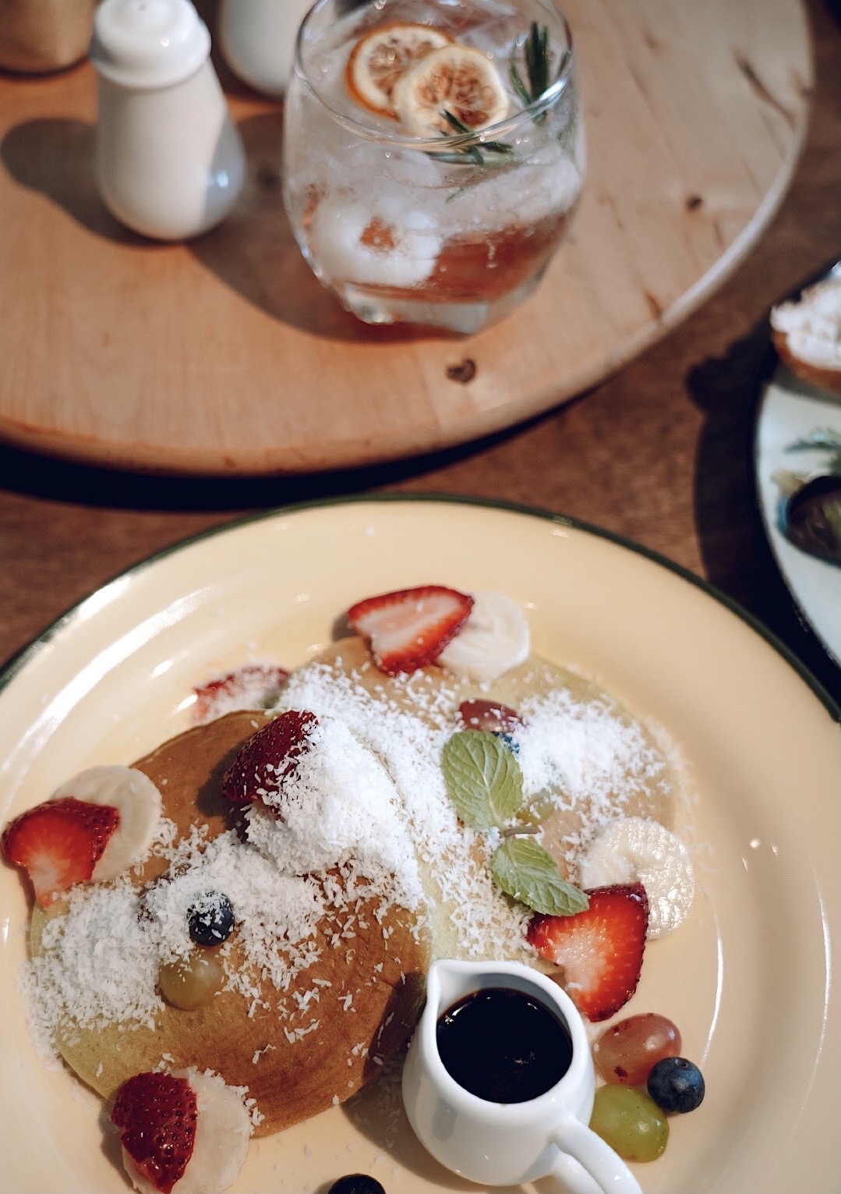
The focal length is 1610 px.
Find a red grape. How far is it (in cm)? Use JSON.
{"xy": [634, 1047], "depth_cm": 40.5}
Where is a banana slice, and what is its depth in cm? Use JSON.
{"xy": [643, 867], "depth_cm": 42.7}
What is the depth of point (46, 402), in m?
0.487
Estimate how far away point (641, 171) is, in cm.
56.1
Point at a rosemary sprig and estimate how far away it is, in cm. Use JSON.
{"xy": [532, 69], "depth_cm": 47.5}
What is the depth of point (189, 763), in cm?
43.2
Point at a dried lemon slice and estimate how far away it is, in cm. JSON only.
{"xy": [450, 92], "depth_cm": 46.8}
